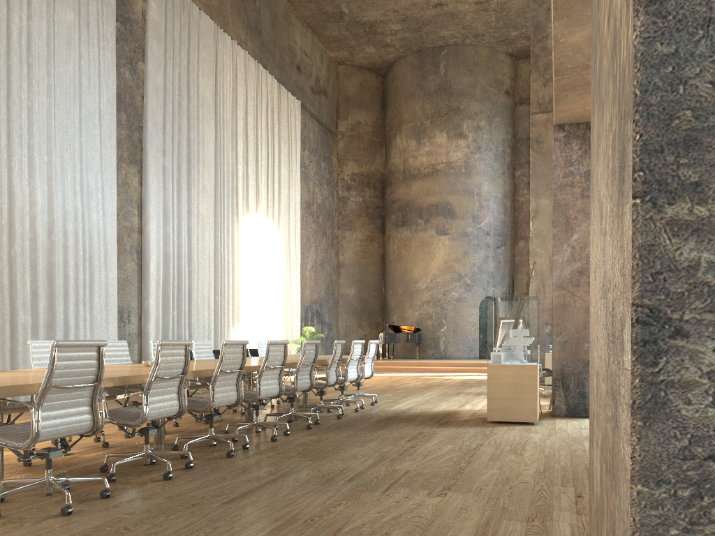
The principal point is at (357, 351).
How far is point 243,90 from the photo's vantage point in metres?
16.1

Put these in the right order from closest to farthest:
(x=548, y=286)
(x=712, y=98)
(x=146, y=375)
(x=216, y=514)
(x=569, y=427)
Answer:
(x=712, y=98), (x=216, y=514), (x=146, y=375), (x=569, y=427), (x=548, y=286)

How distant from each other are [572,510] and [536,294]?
38.9 feet

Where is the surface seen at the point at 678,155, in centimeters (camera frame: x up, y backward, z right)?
(24, -76, 40)

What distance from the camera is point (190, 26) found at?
1373 centimetres

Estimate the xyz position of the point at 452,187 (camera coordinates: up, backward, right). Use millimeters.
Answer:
(5852, -21948, 3409)

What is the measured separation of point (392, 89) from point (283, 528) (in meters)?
23.0

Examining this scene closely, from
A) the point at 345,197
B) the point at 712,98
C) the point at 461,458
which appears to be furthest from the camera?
the point at 345,197

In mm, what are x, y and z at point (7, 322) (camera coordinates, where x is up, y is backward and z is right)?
(422, -9194, -5247)

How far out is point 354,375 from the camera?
9000 mm

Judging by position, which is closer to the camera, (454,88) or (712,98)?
(712,98)

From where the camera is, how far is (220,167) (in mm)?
15002

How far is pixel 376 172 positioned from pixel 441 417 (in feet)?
58.8

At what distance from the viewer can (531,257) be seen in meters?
14.9

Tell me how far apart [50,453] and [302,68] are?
1926cm

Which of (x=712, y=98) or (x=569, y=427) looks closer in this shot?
(x=712, y=98)

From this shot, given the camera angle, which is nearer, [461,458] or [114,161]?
[461,458]

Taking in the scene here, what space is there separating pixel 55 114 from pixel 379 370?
1249cm

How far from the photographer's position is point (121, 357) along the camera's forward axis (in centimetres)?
687

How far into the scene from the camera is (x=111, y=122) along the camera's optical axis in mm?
11383

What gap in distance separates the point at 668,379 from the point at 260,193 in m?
17.0

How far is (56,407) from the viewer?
3.67 metres

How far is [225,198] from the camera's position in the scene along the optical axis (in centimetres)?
1523
